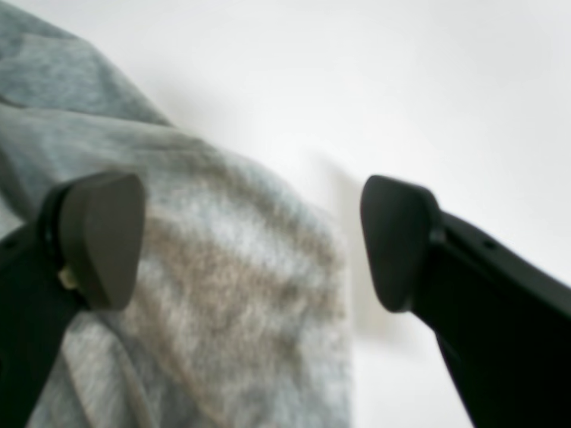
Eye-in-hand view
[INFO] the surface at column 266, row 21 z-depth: 161 millimeters
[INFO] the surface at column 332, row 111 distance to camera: 158 millimeters
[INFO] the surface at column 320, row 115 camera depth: 159 millimeters
